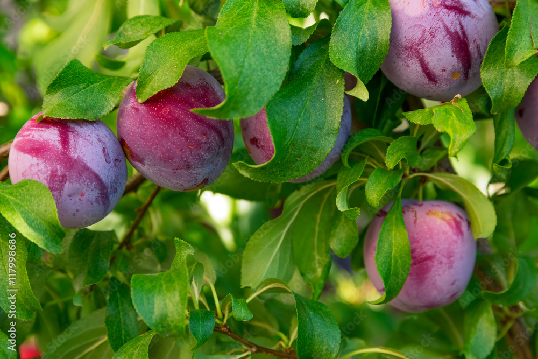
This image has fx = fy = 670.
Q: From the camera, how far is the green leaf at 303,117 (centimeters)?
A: about 26.3 centimeters
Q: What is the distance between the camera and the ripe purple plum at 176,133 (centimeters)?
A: about 27.5 centimeters
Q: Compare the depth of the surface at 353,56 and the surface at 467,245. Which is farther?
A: the surface at 467,245
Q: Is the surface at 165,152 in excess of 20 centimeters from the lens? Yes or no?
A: yes
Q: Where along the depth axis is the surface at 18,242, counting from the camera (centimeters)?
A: about 26.9 centimeters
